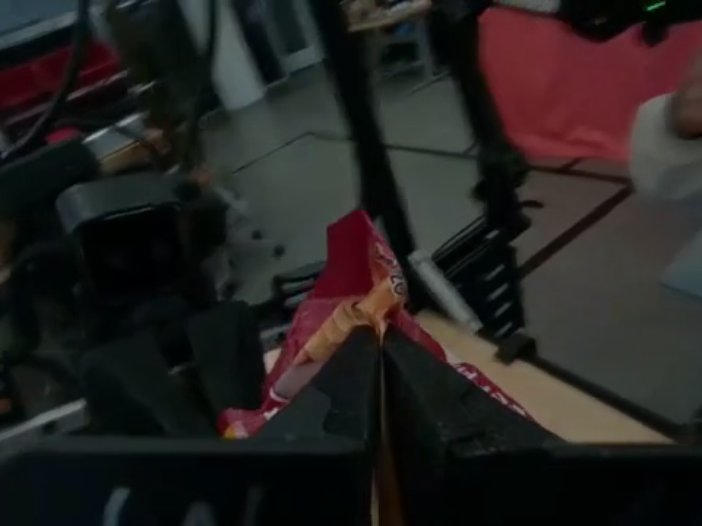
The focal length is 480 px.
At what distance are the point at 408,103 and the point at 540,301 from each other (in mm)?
3472

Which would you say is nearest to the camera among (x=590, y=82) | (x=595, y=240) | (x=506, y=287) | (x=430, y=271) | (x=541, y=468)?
(x=541, y=468)

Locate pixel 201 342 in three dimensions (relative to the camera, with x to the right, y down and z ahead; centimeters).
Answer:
(-6.5, 3.5, 20.3)

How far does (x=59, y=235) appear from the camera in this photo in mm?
232

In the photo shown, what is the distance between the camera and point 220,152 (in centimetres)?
522.4

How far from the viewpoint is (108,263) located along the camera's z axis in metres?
0.212

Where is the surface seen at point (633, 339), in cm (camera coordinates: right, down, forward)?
(106.2, 28.9, 178.4)

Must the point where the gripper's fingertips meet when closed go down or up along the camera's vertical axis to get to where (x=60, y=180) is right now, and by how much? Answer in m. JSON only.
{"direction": "up", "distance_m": 0.061}

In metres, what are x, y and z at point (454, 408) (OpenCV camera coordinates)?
(0.015, 0.021, 0.067)

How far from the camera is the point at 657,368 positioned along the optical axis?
164.6 cm

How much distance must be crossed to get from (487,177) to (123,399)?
2.581 ft

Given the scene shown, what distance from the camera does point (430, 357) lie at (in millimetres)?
87

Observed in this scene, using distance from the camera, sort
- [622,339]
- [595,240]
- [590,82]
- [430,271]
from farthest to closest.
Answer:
1. [590,82]
2. [595,240]
3. [622,339]
4. [430,271]

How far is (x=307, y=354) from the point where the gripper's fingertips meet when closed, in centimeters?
1.9

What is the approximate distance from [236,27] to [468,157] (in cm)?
356.6

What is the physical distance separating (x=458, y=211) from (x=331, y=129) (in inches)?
95.64

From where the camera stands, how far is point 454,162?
3.552 meters

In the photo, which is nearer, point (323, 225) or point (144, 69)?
point (323, 225)

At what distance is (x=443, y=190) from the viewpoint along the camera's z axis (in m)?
3.225

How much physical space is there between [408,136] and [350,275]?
426.6cm

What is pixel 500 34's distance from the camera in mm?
3268

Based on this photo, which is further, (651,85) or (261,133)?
(261,133)

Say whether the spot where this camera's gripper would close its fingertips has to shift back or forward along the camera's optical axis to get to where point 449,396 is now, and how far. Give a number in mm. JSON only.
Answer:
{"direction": "back", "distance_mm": 39}

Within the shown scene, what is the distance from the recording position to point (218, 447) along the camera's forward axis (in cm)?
3.4

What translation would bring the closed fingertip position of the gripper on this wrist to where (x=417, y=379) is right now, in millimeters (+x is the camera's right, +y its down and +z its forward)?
(3, -1, -32)

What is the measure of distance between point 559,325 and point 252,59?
16.575 ft

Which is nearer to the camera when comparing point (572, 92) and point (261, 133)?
point (572, 92)
